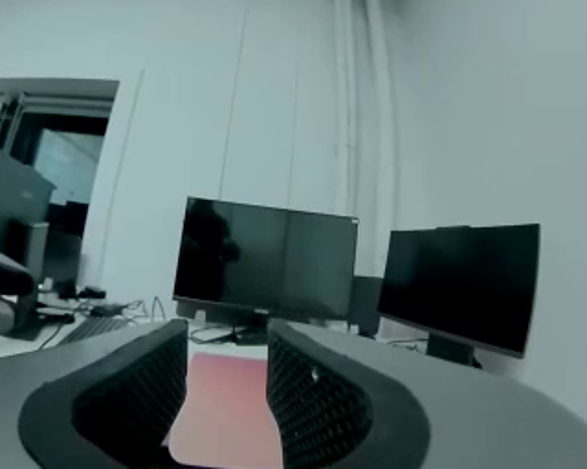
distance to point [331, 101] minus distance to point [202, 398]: 76.5 centimeters.
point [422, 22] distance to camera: 125.8 centimeters.
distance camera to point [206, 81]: 114.0 centimeters.
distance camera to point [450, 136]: 114.8 centimeters.
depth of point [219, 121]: 115.2 centimeters.
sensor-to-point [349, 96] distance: 124.1 centimeters.
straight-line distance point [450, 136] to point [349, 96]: 49.0 centimeters.
